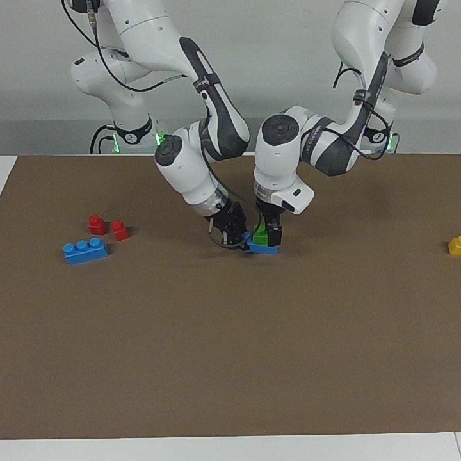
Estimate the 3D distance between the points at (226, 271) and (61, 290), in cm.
40.5
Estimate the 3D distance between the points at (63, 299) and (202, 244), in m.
0.358
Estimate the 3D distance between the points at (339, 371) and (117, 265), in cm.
59.7
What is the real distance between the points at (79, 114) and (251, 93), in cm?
81.7
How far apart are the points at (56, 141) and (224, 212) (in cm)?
147.2
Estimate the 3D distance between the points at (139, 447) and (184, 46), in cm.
79.2
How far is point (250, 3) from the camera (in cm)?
147.8
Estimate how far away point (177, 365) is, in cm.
86.0
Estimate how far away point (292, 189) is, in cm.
82.1
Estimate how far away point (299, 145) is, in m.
0.735
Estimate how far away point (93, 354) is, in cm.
86.9
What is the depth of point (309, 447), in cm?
77.0
